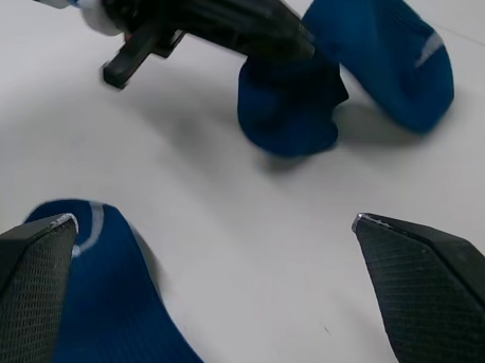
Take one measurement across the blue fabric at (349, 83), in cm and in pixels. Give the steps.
Real span ≈ 12.0 cm
Edges: (284, 154), (415, 13)
Span in pixels = √((415 − 284)² + (154 − 13)²) = 192 px
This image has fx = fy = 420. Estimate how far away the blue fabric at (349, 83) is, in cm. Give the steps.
Distance from the camera = focal length × real span / span in pixels = 420 × 12.0 / 192 = 26.2 cm
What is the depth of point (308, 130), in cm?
25.1
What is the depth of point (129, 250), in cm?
21.0
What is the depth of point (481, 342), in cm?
6.1
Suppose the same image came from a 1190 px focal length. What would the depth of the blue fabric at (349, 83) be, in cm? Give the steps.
Distance from the camera = focal length × real span / span in pixels = 1190 × 12.0 / 192 = 74.4 cm
